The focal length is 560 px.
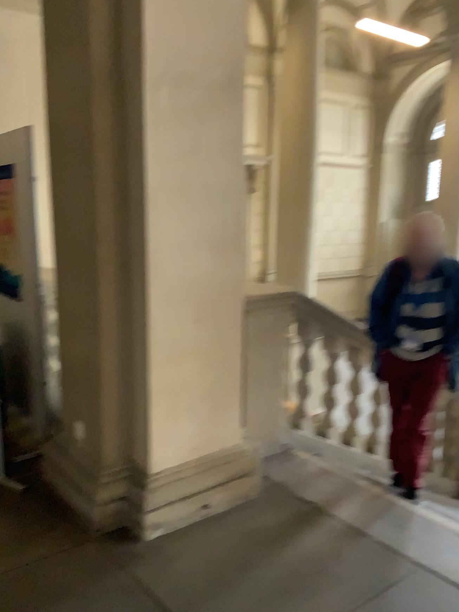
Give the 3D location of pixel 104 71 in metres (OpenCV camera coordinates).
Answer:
(-0.54, -1.00, 2.39)

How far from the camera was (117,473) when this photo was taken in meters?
2.64

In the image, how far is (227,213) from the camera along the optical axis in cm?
265

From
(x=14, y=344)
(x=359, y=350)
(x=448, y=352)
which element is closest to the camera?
(x=448, y=352)

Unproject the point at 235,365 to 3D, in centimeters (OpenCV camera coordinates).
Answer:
(3, 31, 283)

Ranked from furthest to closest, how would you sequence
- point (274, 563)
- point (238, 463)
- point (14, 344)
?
point (14, 344)
point (238, 463)
point (274, 563)

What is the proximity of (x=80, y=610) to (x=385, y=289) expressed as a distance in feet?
7.24

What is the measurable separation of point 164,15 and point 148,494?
2.09m

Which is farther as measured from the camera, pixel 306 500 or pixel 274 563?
pixel 306 500

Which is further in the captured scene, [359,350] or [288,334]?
[359,350]

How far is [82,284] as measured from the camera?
2.61m

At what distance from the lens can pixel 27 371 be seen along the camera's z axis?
3730 millimetres

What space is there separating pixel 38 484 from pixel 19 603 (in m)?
0.92

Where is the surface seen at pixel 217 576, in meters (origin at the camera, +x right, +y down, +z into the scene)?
(-0.05, 1.11, 2.26)

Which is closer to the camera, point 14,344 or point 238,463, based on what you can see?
point 238,463

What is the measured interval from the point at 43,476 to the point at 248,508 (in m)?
1.14

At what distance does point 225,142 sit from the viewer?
2.60 meters

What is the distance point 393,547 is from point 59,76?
2.63 m

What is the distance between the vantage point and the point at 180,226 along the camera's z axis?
8.21 ft

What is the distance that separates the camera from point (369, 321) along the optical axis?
3315mm

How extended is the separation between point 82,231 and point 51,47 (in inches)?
35.0

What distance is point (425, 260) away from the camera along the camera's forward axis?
304cm

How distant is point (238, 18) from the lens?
8.47ft
